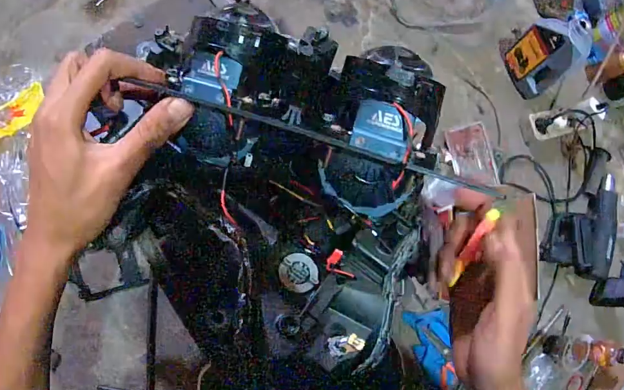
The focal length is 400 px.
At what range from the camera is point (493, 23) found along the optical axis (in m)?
0.764

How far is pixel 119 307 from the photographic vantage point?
61.1 centimetres

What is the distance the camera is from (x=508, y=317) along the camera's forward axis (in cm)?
24.3

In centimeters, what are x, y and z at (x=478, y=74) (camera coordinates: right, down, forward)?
(34.4, -24.2, 73.4)

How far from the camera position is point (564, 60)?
579mm

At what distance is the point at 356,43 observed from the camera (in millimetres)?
739

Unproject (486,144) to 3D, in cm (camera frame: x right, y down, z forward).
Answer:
(32.4, -9.0, 68.0)

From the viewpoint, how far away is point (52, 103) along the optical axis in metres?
0.205

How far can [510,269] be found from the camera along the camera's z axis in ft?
0.822

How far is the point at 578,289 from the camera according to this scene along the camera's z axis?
0.706 metres

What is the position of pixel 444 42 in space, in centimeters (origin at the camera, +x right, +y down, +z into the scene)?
(27.6, -30.9, 74.1)

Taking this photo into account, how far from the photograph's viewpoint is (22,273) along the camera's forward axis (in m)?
0.209
